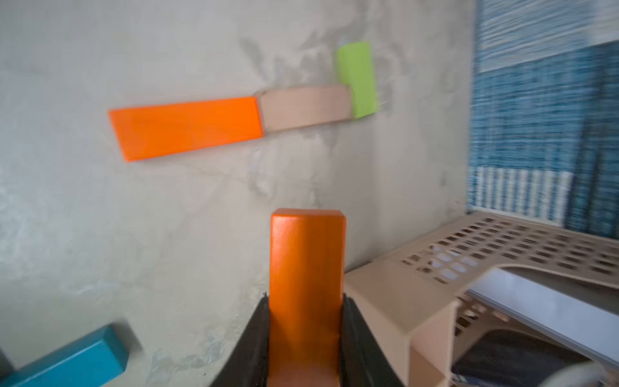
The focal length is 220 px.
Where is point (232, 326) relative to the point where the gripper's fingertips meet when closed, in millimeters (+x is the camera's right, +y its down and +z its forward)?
(-69, 65, 106)

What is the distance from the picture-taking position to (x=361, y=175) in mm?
254

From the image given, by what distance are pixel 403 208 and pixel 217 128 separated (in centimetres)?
25.2

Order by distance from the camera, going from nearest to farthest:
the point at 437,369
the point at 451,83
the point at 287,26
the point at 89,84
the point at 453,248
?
the point at 89,84 → the point at 287,26 → the point at 437,369 → the point at 453,248 → the point at 451,83

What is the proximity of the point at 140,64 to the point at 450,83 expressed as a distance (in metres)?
0.368

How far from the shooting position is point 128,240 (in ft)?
0.505

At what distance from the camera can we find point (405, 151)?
0.286 m

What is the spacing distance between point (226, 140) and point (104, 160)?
7.7 cm

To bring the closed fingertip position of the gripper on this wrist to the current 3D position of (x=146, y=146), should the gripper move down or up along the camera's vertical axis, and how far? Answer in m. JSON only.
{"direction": "up", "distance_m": 0.078}

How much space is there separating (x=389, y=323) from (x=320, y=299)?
144 millimetres

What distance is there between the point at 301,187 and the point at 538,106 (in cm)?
37.0

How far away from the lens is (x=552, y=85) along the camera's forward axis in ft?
0.972

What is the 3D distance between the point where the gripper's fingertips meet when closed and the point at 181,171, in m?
0.133

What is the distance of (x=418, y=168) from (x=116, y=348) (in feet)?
1.161

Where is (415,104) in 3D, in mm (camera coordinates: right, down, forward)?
(143, -107, 283)

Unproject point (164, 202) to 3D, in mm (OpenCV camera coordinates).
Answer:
(-105, 7, 161)

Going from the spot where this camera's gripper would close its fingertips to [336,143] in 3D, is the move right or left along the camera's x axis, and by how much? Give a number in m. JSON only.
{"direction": "right", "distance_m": 0.032}

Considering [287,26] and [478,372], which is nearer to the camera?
[287,26]

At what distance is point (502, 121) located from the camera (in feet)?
1.143

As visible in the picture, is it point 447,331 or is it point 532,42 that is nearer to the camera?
point 447,331

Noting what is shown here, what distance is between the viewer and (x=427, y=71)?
0.940ft

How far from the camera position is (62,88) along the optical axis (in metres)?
0.129

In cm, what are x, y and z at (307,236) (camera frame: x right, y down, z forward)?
(0.0, 1.5, 8.0)

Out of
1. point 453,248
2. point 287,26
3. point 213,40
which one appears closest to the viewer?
point 213,40

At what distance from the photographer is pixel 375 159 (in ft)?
0.857

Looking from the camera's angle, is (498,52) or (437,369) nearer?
(437,369)

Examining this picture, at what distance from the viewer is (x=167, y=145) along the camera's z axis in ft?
0.478
